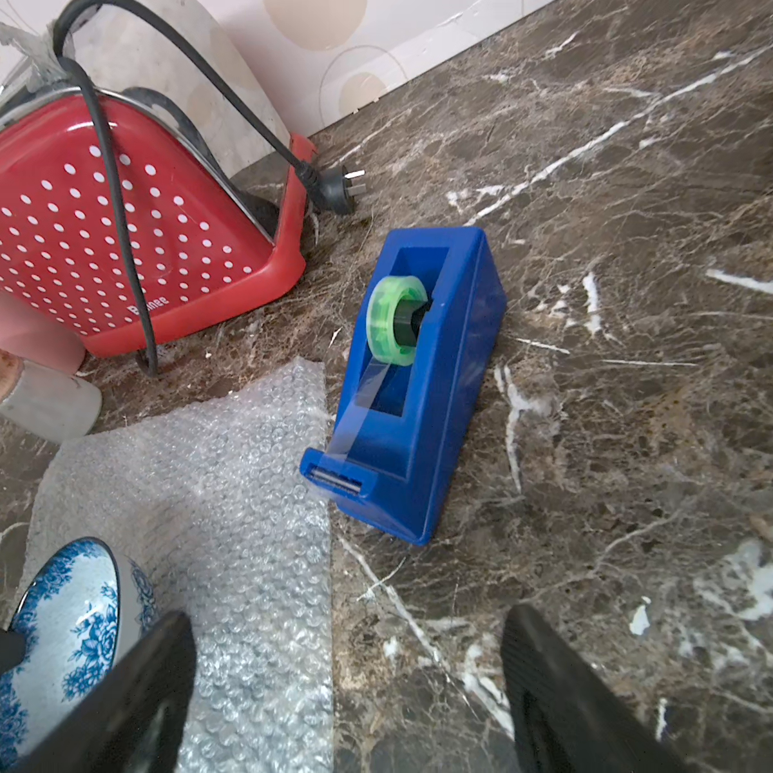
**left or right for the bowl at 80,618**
Left.

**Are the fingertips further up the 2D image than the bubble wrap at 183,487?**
No.

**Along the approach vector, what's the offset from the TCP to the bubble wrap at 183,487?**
Approximately 0.209 m.

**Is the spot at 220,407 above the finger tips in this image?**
Yes.

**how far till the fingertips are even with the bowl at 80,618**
Approximately 0.127 m.

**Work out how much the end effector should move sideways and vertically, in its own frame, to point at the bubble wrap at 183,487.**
0.131 m left, 0.134 m down.

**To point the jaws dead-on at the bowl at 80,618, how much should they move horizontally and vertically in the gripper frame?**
0.177 m left, 0.170 m down.

